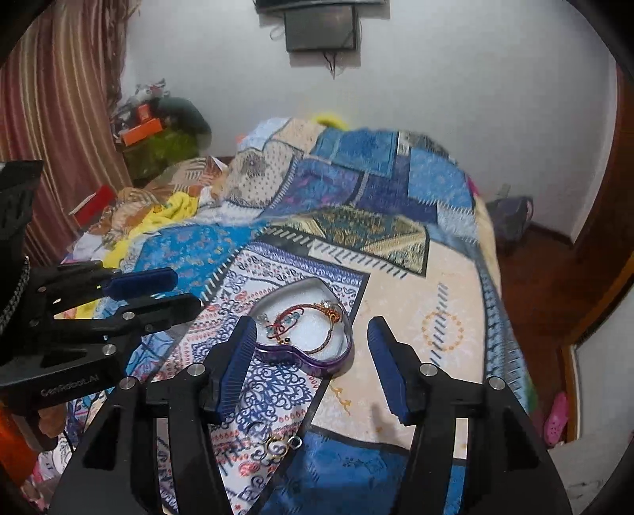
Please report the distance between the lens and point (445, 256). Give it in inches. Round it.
Approximately 13 in

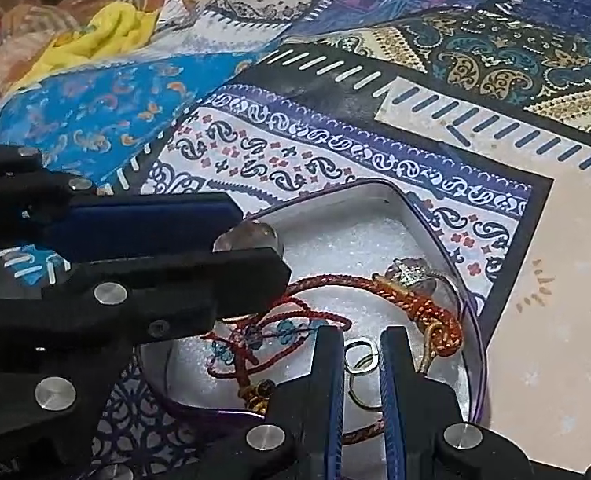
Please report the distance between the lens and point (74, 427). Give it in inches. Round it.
Approximately 3 in

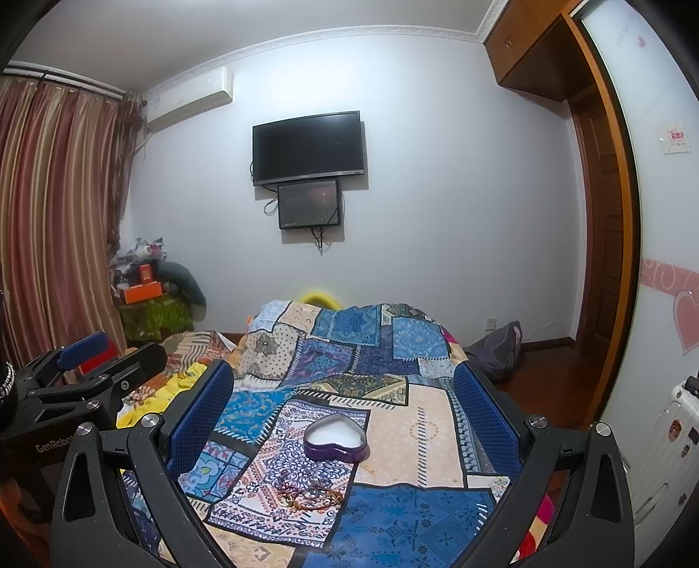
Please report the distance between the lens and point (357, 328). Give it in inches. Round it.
Approximately 40 in

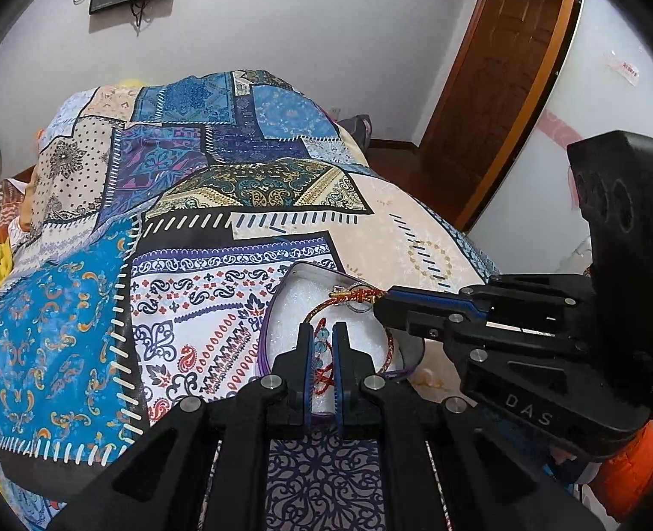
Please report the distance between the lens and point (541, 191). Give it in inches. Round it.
Approximately 30 in

